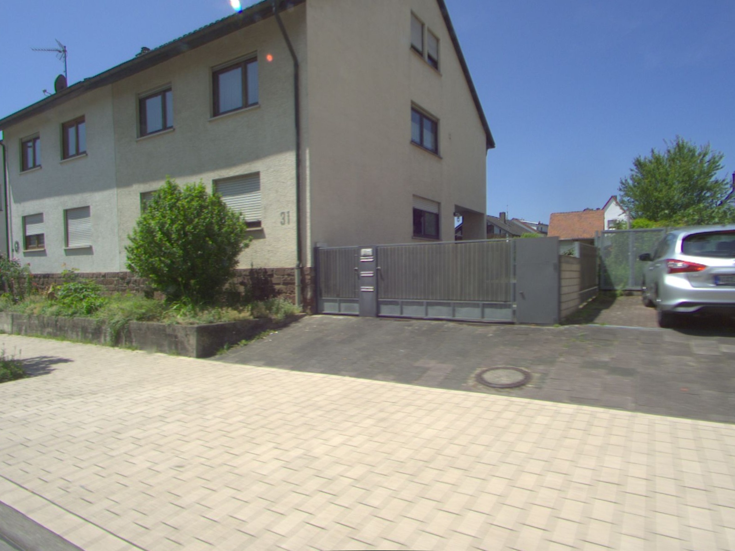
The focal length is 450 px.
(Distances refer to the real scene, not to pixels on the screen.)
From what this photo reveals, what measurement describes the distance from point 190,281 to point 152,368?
2.61 meters

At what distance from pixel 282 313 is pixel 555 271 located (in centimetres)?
537

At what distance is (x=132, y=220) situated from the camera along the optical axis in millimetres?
14051

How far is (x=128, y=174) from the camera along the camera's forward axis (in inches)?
554

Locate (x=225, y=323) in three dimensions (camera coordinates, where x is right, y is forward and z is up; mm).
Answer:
(-2634, 8391, -861)

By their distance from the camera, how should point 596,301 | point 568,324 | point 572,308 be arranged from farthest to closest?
point 596,301 → point 572,308 → point 568,324

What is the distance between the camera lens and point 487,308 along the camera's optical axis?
26.4 feet

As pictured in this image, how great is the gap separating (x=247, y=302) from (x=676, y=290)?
8186 millimetres

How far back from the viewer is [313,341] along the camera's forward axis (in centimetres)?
811

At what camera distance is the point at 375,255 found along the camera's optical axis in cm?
929

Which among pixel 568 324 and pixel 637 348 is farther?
pixel 568 324

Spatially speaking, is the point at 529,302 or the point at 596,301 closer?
the point at 529,302

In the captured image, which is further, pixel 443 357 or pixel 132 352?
pixel 132 352

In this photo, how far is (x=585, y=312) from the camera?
8.72 meters

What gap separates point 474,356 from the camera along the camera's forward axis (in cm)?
646

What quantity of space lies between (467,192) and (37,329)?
48.7 feet

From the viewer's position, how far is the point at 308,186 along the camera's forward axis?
10169 millimetres

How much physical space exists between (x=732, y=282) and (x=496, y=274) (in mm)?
3288

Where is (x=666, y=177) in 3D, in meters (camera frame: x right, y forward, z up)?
(16.16, 24.18, 5.13)

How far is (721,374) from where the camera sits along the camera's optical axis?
502 cm

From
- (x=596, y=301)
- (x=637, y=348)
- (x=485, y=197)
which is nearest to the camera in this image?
(x=637, y=348)

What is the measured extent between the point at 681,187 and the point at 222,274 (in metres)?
24.2

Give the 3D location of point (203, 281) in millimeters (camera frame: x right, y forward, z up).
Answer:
(-3404, 9448, -113)
